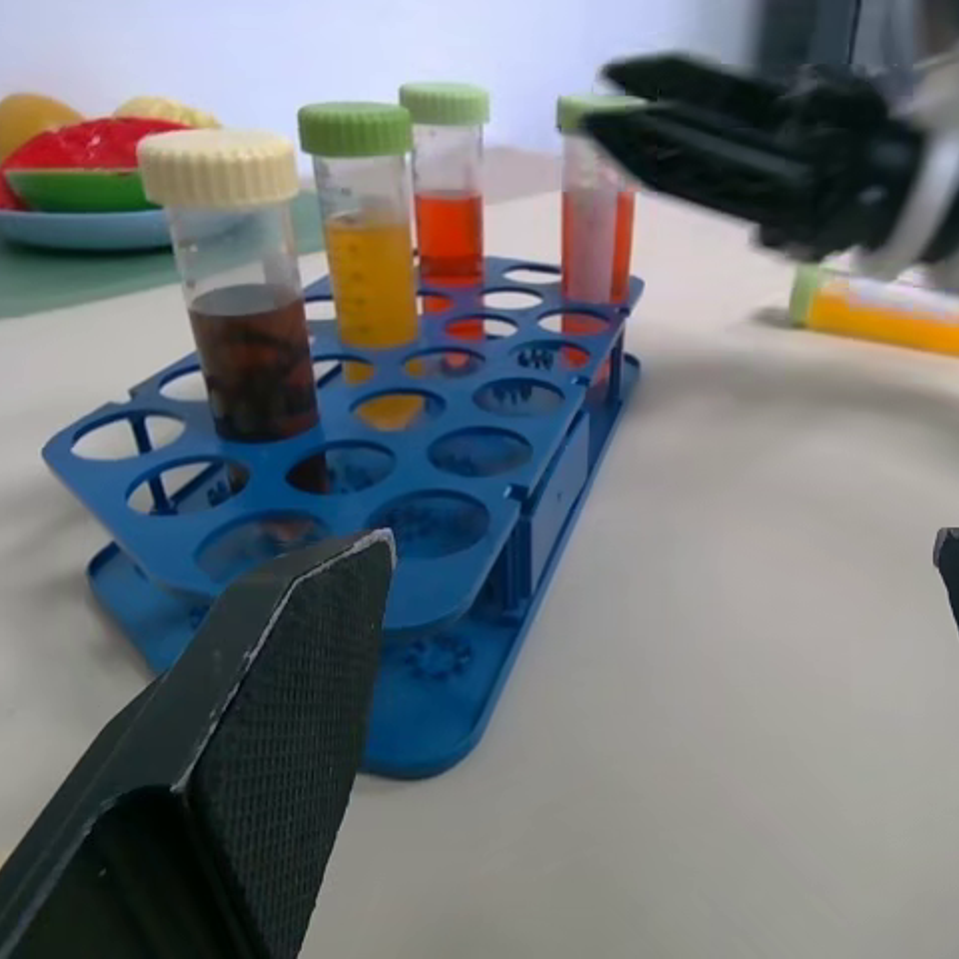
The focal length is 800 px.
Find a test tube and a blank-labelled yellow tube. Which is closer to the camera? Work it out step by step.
Test tube: at (226, 184), depth ≈ 18.0 cm
Blank-labelled yellow tube: at (898, 314), depth ≈ 42.4 cm
Compare the depths: 18.0 < 42.4
Closer to the camera: test tube
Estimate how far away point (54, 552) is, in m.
0.242
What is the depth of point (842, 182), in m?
0.261
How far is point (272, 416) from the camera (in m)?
0.215
